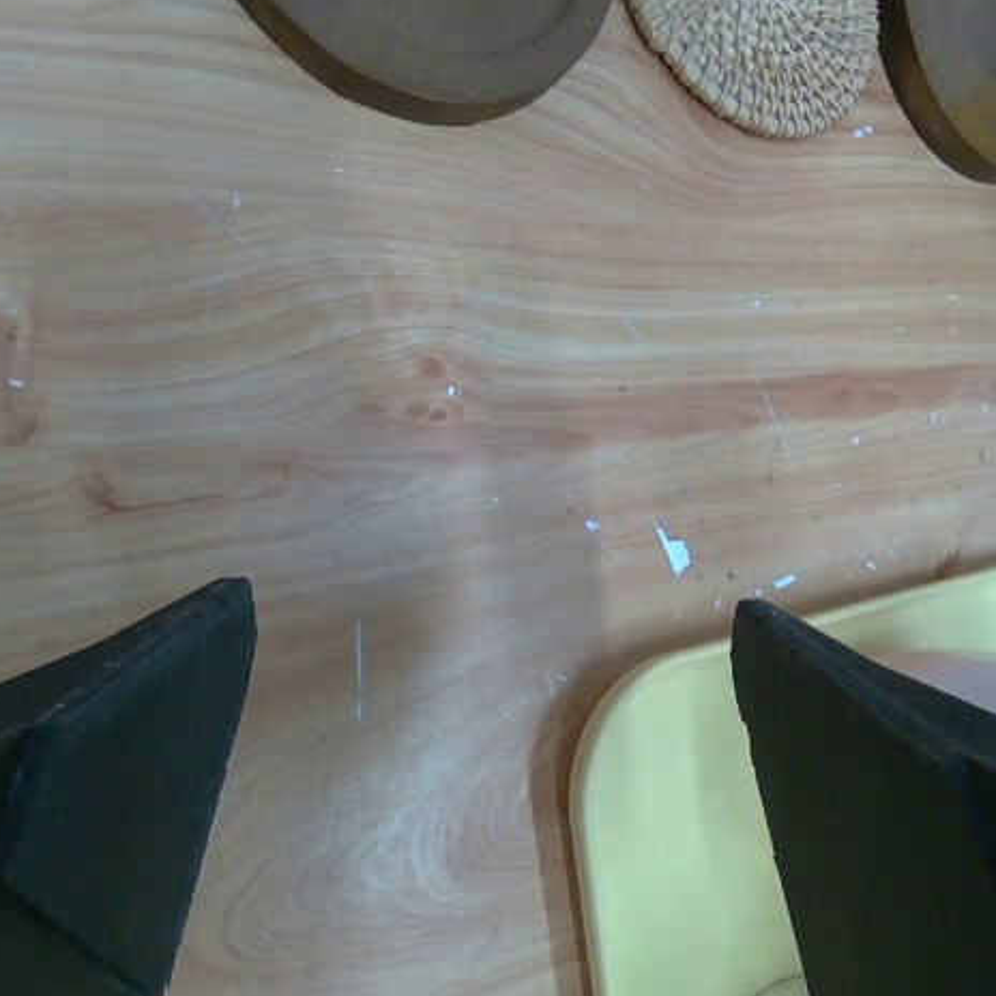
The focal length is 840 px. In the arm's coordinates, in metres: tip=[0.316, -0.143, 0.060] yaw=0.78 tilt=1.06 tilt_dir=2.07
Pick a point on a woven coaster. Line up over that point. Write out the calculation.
Woven coaster: at (778, 56)
Where the gripper would land: (395, 606)
Gap right in the image ≈ 0.109 m
Gap up in the image ≈ 0.165 m
Image right, in the arm's axes = (cos(yaw), sin(yaw)) = (cos(0.78), sin(0.78)) = (0.711, 0.703)
Image up, in the arm's axes = (-sin(yaw), cos(yaw)) = (-0.703, 0.711)
Move = gap right × image right + gap up × image up = 0.109 × (0.711, 0.703) + 0.165 × (-0.703, 0.711) = (-0.038, 0.194) m
Goal = tip + move = (0.316, -0.143) + (-0.038, 0.194) = (0.278, 0.051) m
Length of the move = √((-0.038)² + 0.194²) = 0.198 m
Already lined up (within 0.02 m)? 0.198 ≥ 0.02, so no
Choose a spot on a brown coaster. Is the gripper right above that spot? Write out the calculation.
Brown coaster: at (430, 52)
Where the gripper would land: (395, 606)
Gap right in the image ≈ -0.002 m
Gap up in the image ≈ 0.129 m
Image right, in the arm's axes = (cos(yaw), sin(yaw)) = (cos(0.78), sin(0.78)) = (0.711, 0.703)
Image up, in the arm's axes = (-sin(yaw), cos(yaw)) = (-0.703, 0.711)
Move = gap right × image right + gap up × image up = -0.002 × (0.711, 0.703) + 0.129 × (-0.703, 0.711) = (-0.092, 0.090) m
Goal = tip + move = (0.316, -0.143) + (-0.092, 0.090) = (0.224, -0.053) m
Length of the move = √((-0.092)² + 0.090²) = 0.129 m
Lined up (within 0.02 m)? 0.129 ≥ 0.02, so no
